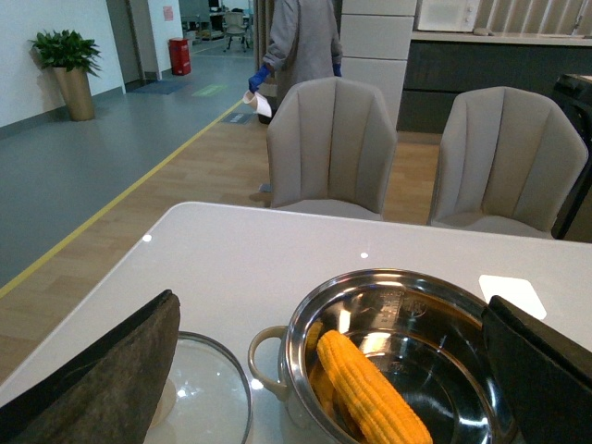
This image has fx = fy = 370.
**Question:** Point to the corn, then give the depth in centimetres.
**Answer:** x=369, y=392, 33.4 centimetres

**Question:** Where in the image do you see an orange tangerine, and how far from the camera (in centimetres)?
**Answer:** not in view

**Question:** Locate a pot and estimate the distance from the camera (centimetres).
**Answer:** x=305, y=318, 38.9 centimetres

